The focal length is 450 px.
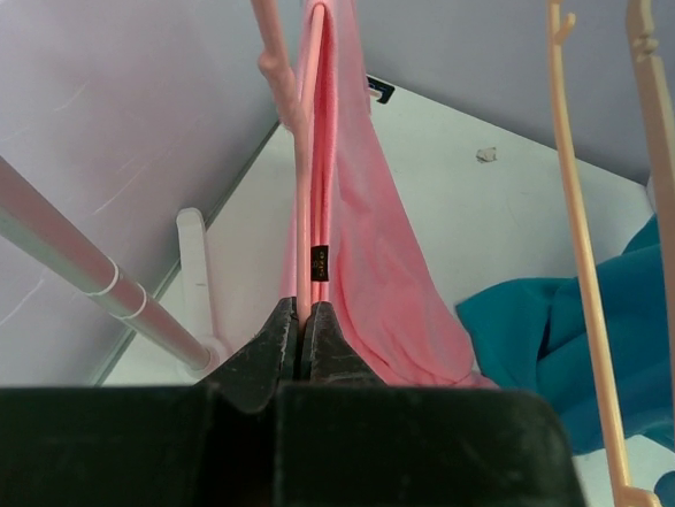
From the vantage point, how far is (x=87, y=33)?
32.2 centimetres

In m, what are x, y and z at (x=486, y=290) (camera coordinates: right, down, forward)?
(0.174, 0.043, 0.529)

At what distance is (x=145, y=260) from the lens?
523mm

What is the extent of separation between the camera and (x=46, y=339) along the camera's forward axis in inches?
16.68

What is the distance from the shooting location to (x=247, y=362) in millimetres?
92

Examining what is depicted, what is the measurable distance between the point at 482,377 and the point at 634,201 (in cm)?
31.2

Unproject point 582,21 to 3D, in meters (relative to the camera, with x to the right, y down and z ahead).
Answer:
(0.251, -0.238, 0.468)

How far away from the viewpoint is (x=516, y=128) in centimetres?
62.0

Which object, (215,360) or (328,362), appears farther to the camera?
(215,360)

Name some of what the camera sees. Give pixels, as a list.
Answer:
- thin pink hanger (274, 48)

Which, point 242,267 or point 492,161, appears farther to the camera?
point 492,161

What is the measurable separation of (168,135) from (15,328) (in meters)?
0.23

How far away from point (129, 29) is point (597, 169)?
0.57 m

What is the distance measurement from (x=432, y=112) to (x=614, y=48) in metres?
0.22

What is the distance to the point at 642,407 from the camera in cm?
38.1

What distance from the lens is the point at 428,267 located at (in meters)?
0.54

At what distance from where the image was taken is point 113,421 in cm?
3.3
